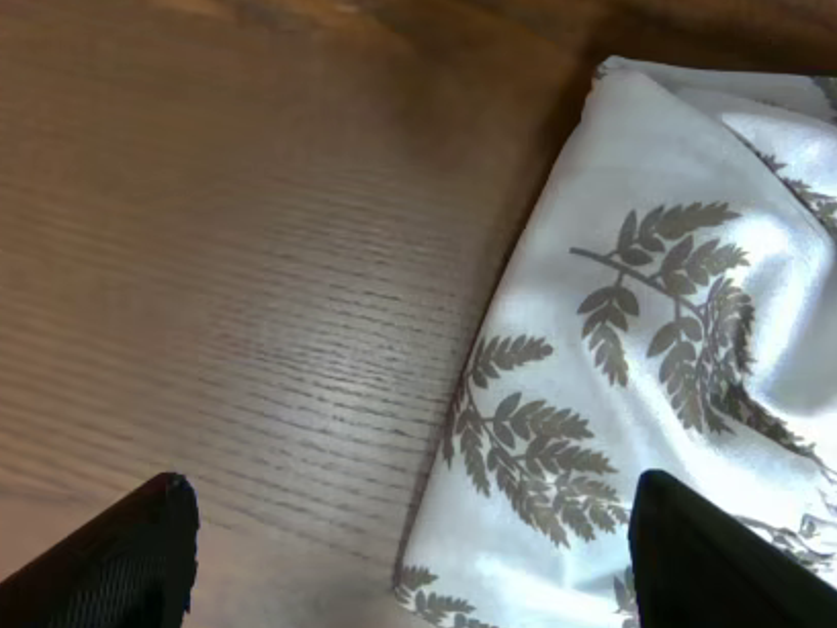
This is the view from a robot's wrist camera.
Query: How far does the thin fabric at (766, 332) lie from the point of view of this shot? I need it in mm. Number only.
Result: 154
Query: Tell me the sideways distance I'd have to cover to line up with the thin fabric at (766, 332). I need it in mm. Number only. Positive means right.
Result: +86
